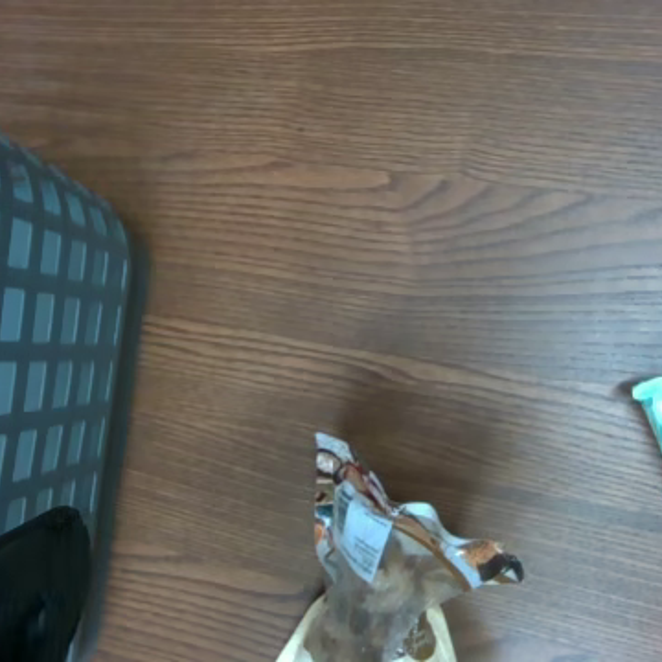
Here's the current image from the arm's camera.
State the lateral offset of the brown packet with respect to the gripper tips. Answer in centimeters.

right 0.4 cm

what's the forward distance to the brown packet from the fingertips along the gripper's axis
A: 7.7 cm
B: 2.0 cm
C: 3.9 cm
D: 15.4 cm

D: 15.4 cm

